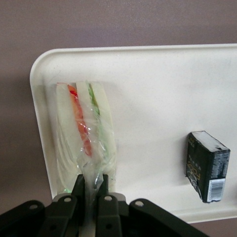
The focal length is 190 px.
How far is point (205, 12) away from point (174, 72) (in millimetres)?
69

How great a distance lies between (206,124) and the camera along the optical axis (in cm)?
25.9

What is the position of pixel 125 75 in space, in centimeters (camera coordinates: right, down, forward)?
(0.8, -5.0, 22.2)

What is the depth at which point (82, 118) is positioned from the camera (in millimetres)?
173

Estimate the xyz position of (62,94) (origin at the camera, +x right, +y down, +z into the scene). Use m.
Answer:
(-0.055, -0.023, 0.187)

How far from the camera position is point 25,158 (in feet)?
0.807

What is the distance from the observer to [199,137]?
0.249 metres

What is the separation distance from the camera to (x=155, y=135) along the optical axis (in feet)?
0.836

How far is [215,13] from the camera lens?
0.212 meters

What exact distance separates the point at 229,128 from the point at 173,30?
15.4 centimetres

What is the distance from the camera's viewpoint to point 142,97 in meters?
0.235

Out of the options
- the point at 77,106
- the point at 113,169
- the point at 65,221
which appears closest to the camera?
the point at 65,221

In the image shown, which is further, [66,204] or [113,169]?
[113,169]

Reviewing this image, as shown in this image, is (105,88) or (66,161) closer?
(66,161)

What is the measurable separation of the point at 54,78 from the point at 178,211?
0.275 meters

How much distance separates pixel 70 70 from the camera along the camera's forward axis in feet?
0.695

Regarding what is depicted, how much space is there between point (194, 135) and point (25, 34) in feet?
0.763

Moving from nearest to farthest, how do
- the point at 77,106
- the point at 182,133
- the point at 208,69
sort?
the point at 77,106
the point at 208,69
the point at 182,133

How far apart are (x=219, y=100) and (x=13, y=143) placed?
0.268 m

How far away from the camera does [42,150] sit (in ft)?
0.804

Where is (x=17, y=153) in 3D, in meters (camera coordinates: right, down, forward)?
(-0.130, 0.045, 0.242)

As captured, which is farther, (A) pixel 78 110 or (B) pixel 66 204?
(A) pixel 78 110
